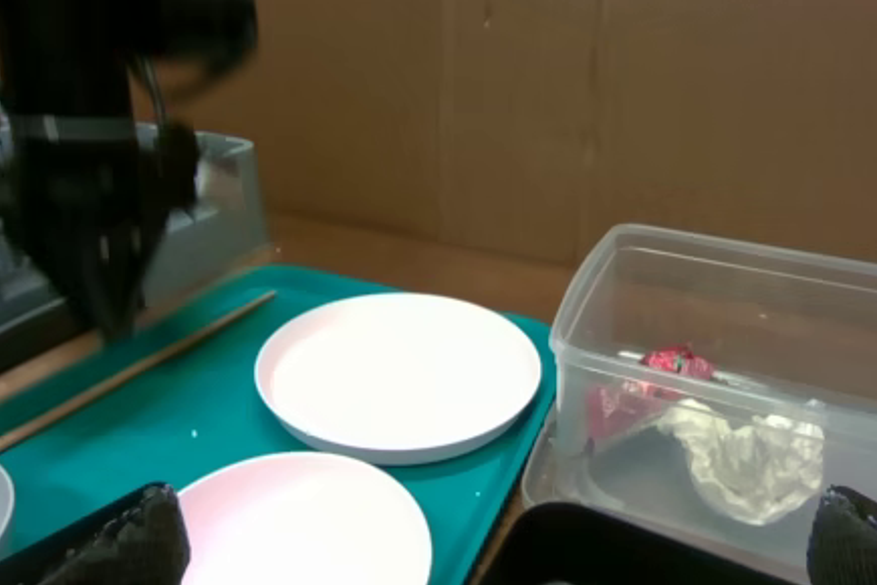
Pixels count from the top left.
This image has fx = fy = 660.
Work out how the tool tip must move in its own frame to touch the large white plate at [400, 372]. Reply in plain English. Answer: It's 6.6 centimetres to the left, 17.2 centimetres down and 30.9 centimetres forward in the gripper's frame.
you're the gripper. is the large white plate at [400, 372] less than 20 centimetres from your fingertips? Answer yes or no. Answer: No.
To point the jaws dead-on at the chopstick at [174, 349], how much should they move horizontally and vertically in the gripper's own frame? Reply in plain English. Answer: The alignment correction needed for the chopstick at [174, 349] in the gripper's own frame is 22.8 centimetres to the left and 16.5 centimetres down.
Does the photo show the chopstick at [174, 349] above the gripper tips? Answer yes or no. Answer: Yes.
